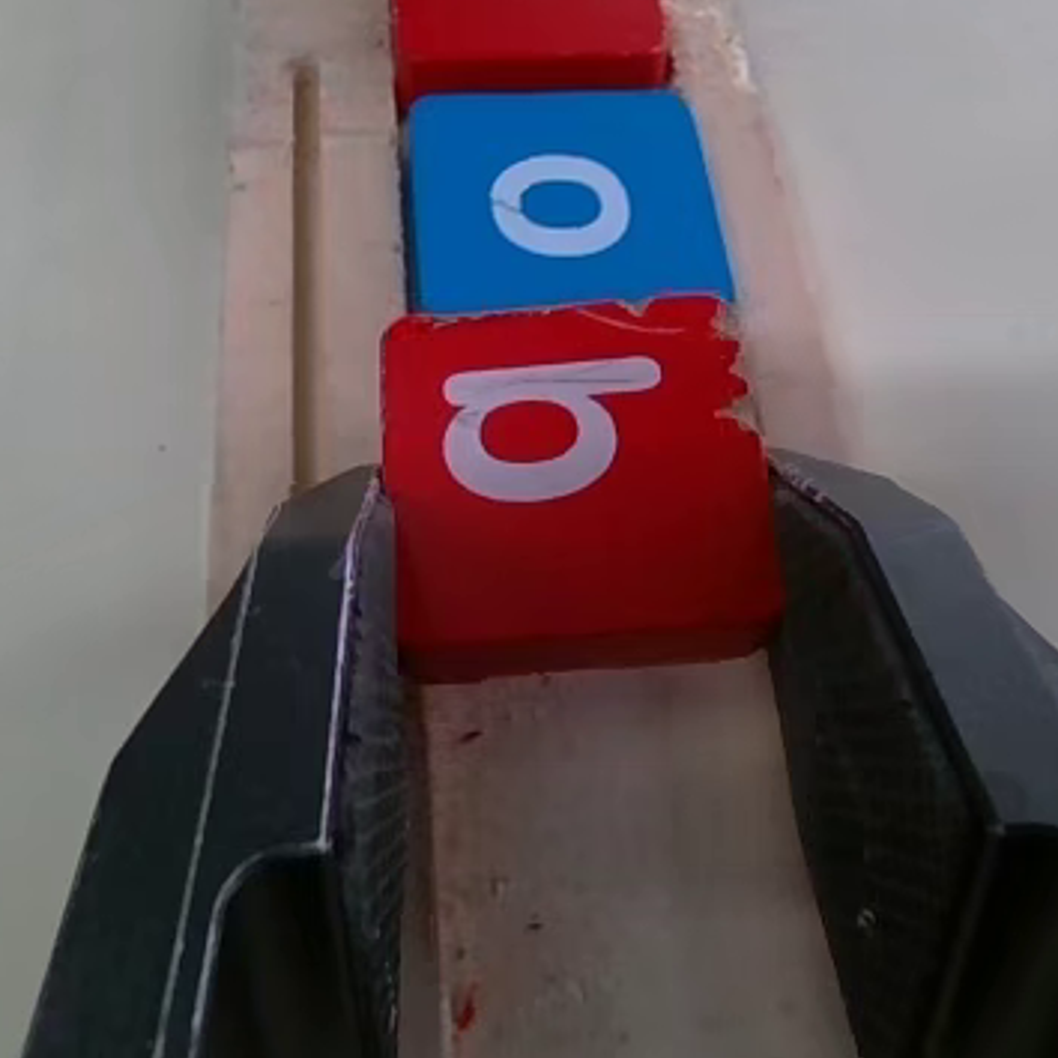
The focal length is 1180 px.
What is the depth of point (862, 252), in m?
0.130
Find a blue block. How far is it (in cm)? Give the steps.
Location: (551, 198)
Endpoints: (407, 206), (712, 194)
Apparent size = sqrt((712 - 407)**2 + (206 - 194)**2) = 305 px
Physical size ~ 3.1 cm
Depth = focal length * physical size / apparent size = 1180 * 3.1 / 305 = 12.0 cm
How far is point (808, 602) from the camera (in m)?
0.083
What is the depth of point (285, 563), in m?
0.079
